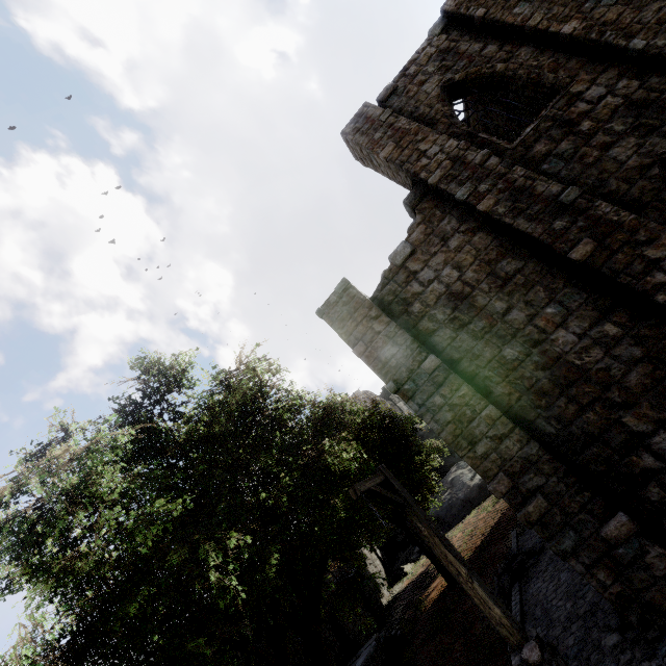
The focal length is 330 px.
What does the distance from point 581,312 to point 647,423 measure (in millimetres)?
2344

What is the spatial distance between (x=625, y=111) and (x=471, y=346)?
20.6ft

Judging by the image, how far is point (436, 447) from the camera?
88.7ft

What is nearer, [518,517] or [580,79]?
[518,517]

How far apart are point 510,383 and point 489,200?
14.4 ft

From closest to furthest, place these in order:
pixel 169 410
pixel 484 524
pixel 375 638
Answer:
pixel 169 410
pixel 375 638
pixel 484 524

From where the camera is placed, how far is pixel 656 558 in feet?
18.3

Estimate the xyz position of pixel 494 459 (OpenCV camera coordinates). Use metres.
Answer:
(3.37, 2.63, 6.93)

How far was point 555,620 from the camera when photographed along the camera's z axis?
26.7ft

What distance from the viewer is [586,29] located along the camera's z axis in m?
8.09

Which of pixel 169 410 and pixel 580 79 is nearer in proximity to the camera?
pixel 580 79

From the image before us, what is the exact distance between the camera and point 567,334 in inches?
278

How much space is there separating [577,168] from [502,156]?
1725 millimetres

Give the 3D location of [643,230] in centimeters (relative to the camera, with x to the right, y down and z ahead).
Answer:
(613, -202, 657)

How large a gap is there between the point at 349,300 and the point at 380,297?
876 mm

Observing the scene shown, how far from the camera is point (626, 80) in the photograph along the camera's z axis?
7.69 meters

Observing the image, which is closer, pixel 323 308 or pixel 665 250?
pixel 665 250

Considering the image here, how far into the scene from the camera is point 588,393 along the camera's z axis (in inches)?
263

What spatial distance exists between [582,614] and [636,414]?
4943mm

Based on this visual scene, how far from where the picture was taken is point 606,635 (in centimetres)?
641

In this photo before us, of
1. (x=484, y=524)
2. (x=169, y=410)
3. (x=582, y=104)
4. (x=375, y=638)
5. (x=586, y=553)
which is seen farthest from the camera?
(x=484, y=524)

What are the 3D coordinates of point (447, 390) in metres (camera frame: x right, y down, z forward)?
(2.64, 1.32, 7.64)

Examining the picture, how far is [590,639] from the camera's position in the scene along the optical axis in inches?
262
